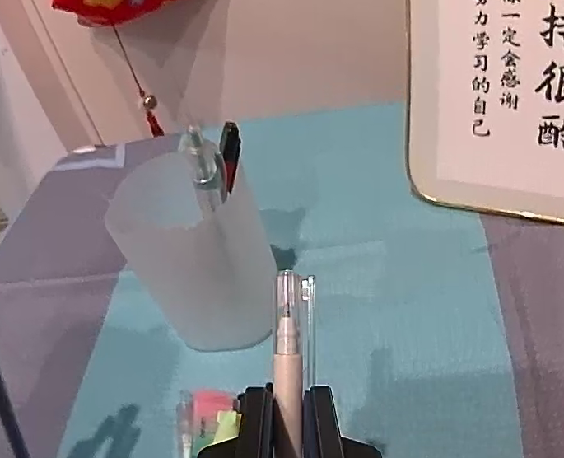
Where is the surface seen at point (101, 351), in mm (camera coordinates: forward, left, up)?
(306, 117, -77)

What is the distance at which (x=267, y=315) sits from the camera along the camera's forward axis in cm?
27.8

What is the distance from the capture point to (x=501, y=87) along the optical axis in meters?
0.281

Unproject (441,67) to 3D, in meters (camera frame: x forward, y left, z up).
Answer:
(0.297, -0.099, 0.102)

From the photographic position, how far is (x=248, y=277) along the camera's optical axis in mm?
257

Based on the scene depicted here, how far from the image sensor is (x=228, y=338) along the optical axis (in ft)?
0.907

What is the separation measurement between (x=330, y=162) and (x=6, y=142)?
1.990ft

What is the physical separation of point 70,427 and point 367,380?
0.176 meters

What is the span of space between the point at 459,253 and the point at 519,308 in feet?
0.175

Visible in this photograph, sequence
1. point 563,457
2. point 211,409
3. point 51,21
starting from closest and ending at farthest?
point 563,457, point 211,409, point 51,21

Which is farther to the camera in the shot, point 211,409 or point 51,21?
point 51,21

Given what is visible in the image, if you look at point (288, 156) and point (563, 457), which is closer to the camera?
point (563, 457)

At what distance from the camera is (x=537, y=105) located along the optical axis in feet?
0.893

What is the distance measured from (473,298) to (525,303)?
0.030 metres

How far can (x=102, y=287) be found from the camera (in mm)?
351

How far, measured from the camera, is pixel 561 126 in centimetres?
26.8

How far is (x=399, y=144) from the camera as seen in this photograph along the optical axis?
15.40 inches
